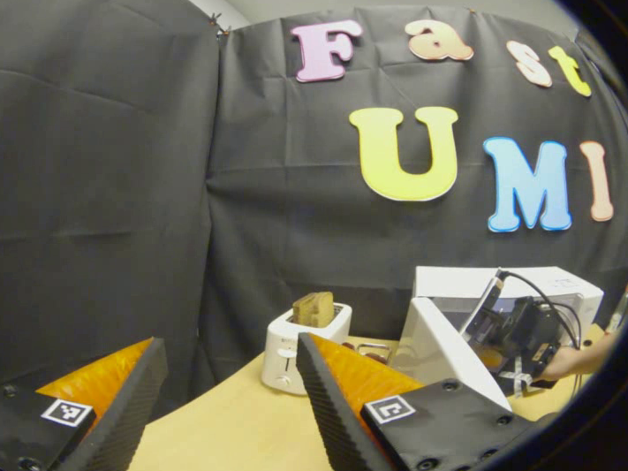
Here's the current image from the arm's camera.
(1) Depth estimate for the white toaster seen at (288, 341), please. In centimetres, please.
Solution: 48.9
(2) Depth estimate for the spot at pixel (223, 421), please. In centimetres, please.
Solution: 39.0
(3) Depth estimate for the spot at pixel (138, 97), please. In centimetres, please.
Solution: 58.3
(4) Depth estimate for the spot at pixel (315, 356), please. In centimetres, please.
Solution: 12.7
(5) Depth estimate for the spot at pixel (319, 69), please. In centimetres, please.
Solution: 89.0
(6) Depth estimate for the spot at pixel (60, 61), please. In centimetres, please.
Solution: 33.1
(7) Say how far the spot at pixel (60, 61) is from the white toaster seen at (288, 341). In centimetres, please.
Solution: 88.4
